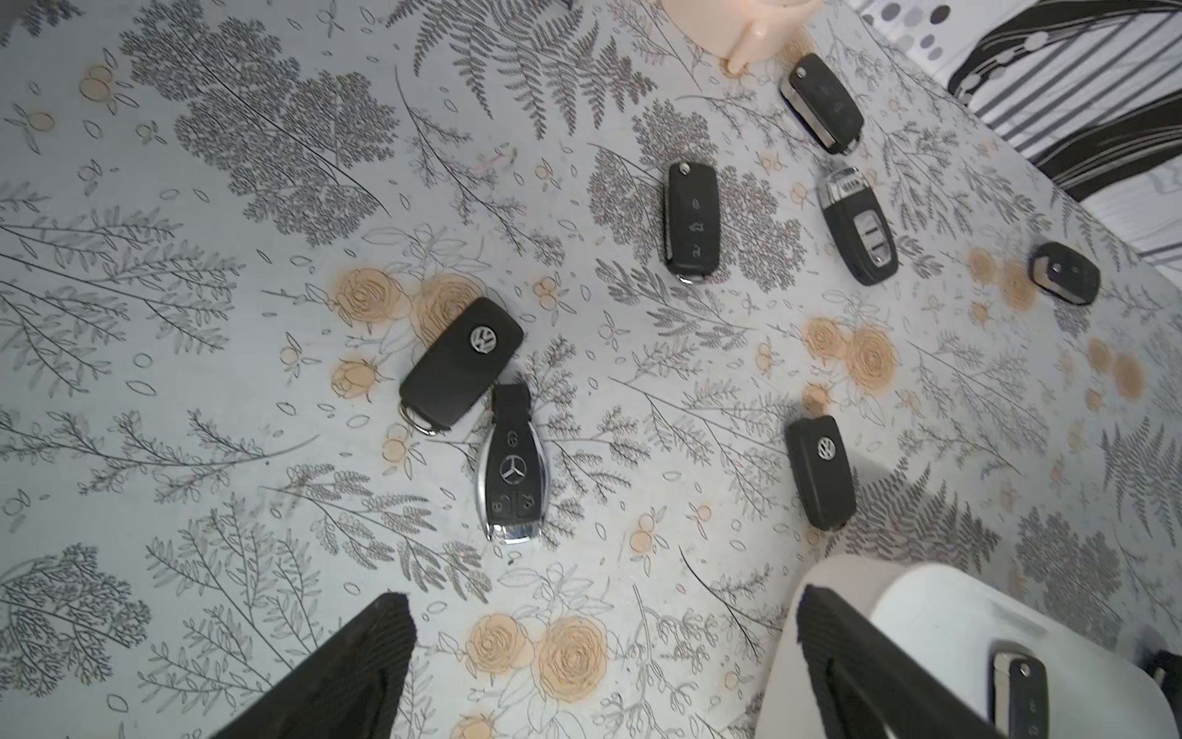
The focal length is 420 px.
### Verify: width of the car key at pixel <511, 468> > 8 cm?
no

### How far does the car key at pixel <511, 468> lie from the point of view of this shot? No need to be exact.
0.21 m.

